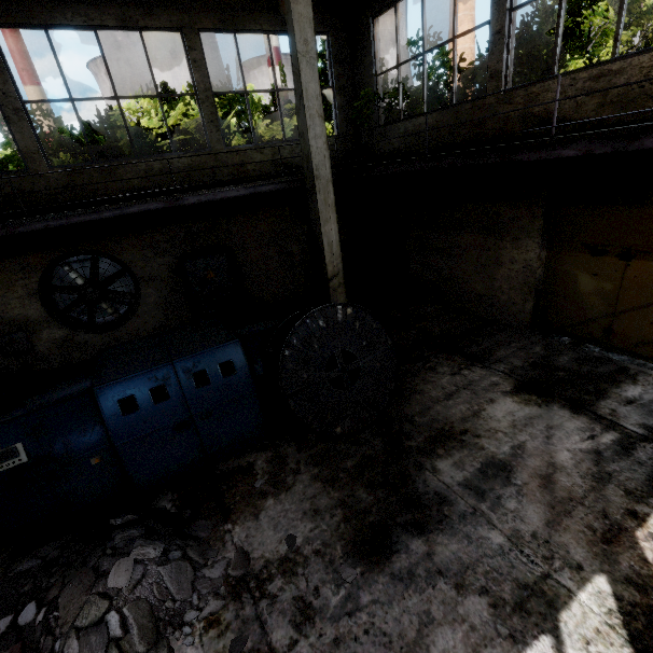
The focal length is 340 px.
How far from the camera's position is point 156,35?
59.2 meters

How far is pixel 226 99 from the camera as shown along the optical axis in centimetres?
1404

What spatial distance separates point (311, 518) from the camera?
451 cm

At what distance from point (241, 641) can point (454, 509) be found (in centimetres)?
276

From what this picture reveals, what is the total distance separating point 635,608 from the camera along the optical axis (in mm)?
3268

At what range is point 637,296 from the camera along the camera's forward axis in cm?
644

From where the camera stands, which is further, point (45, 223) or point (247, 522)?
point (45, 223)

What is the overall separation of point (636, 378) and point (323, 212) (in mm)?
6905

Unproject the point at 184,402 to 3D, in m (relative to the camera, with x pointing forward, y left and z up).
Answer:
(5.12, 2.13, -1.14)

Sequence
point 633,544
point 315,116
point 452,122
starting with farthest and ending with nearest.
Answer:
1. point 452,122
2. point 315,116
3. point 633,544

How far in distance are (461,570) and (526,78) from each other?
11543mm

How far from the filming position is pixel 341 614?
3.50m

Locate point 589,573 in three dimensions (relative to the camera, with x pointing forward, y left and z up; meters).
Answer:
(3.56, -2.69, -2.53)

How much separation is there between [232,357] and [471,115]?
7.38 m

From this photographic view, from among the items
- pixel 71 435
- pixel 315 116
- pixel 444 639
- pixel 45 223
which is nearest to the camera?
pixel 444 639

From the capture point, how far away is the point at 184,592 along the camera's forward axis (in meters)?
3.84

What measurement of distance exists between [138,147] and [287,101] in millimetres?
6885

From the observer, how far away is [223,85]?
51.6 ft

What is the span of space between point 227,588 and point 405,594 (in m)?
1.96

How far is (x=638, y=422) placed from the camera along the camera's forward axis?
5.28 meters

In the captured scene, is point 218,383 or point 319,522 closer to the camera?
point 319,522

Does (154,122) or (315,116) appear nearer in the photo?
(315,116)

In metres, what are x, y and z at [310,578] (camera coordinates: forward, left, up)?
(3.85, 0.18, -2.82)
